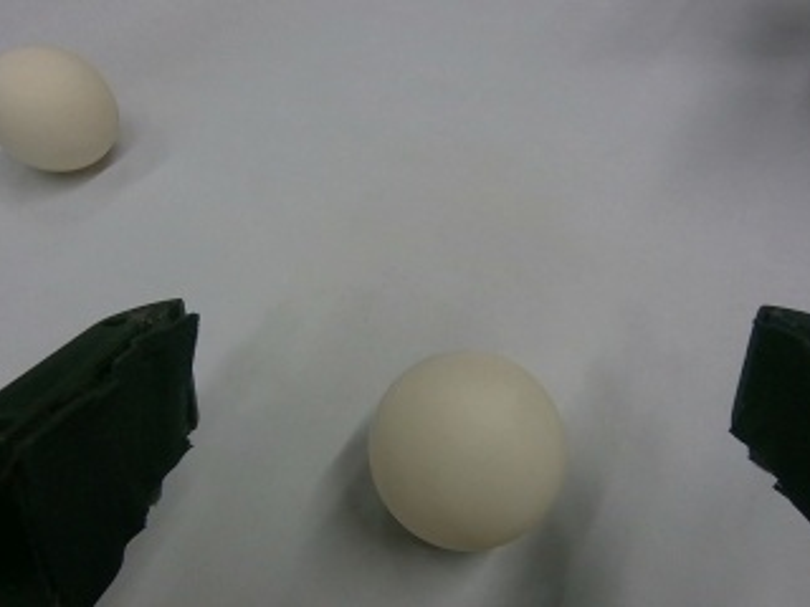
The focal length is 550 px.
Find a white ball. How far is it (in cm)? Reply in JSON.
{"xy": [467, 436], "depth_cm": 9.6}
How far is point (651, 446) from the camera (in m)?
0.135
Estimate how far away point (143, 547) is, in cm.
12.0
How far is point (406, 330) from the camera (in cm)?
15.5
